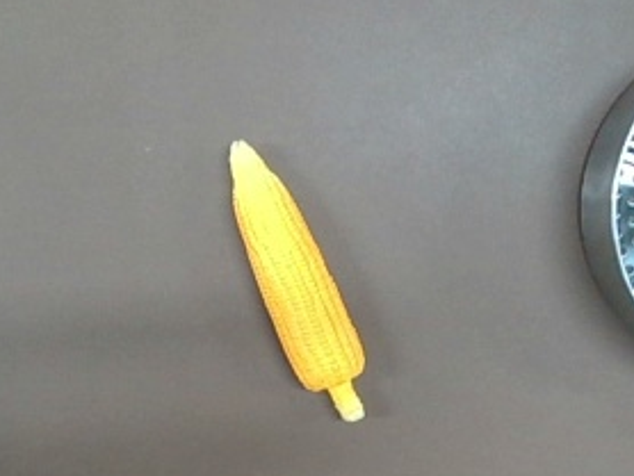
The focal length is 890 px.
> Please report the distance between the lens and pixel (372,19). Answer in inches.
Depth: 24.4 inches.
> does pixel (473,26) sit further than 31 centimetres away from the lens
yes
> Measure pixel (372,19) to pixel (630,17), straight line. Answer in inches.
Best guess: 6.9 inches.
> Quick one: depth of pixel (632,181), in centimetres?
About 61.9 centimetres.
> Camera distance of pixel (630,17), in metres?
Roughly 0.611 metres from the viewpoint.
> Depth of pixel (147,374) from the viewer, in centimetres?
Looks like 63.8 centimetres.
